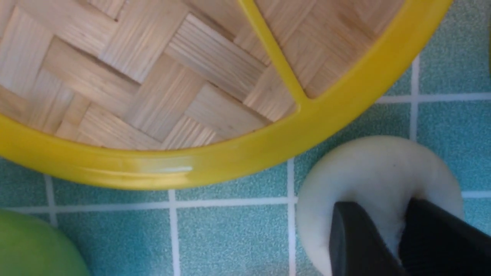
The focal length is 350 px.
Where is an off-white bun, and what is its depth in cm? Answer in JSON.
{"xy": [381, 171], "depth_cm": 11.1}
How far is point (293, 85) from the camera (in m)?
0.113
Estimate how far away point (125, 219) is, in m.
0.141
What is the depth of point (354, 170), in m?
0.114
